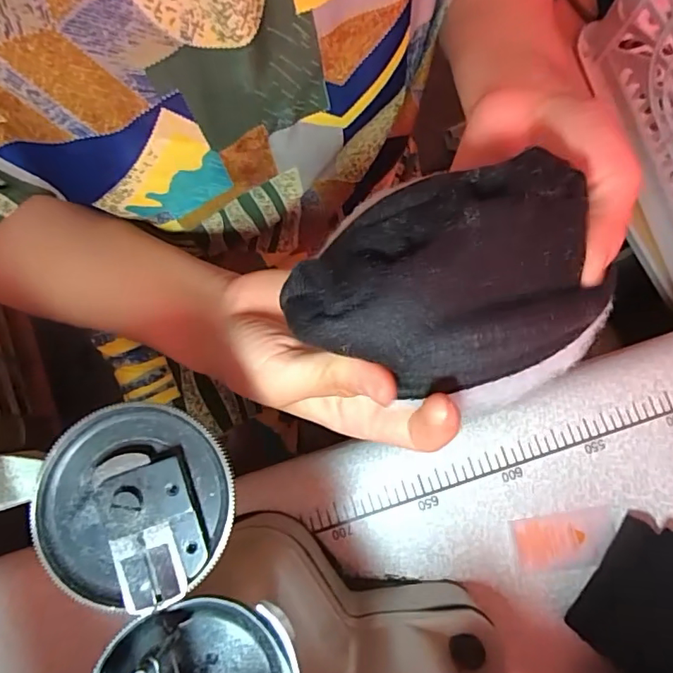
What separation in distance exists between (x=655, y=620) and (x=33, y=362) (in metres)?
0.82

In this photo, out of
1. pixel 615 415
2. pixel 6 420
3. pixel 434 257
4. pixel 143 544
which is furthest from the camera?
pixel 6 420

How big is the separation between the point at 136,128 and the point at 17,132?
0.05 meters

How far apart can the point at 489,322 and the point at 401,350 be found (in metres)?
0.03

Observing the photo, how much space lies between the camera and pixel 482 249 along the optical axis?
0.556ft

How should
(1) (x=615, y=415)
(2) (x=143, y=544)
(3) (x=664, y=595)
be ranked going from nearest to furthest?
(2) (x=143, y=544), (3) (x=664, y=595), (1) (x=615, y=415)

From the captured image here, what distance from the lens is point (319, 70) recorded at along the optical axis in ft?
0.89

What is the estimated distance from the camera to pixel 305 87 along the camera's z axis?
277mm

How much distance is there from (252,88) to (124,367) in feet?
1.05

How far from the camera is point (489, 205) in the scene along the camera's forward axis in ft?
0.56

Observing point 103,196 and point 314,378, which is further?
point 103,196

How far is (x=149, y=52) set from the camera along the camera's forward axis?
0.715 feet

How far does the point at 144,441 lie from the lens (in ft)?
0.52

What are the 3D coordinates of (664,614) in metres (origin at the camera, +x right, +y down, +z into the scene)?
(0.164, 0.139, 0.255)

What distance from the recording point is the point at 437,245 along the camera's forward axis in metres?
0.17

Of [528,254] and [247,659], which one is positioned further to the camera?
[528,254]

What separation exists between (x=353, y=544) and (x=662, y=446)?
0.19 meters

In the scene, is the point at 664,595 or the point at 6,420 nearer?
the point at 664,595

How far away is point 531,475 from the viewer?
0.962 ft

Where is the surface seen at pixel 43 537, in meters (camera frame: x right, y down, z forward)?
(-0.086, 0.059, 0.150)

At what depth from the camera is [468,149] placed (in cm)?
24.0

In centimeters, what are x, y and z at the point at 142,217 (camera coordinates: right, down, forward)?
(-11.5, -7.1, 30.5)

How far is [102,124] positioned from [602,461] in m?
0.31
